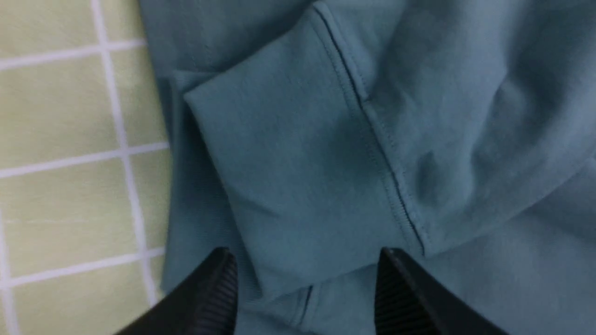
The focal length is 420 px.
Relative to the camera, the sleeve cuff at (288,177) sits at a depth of 157mm.
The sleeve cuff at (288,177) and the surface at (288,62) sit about 43mm from each other.
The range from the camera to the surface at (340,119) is 158mm.
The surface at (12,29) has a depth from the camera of 153mm.
